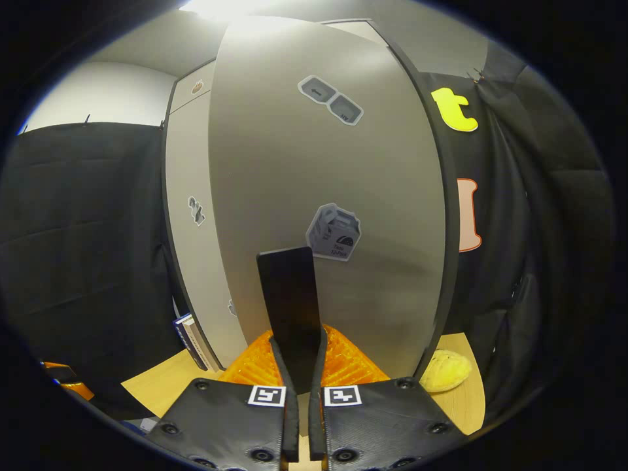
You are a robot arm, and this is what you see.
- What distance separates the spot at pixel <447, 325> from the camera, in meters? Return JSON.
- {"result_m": 0.755}
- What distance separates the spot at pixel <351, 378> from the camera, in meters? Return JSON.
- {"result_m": 0.074}
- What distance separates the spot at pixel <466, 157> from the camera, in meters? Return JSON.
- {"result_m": 0.635}
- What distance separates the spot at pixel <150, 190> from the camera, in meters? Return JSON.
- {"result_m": 1.021}
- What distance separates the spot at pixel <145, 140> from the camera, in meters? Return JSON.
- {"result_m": 0.982}
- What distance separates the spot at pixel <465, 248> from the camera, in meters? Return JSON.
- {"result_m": 0.688}
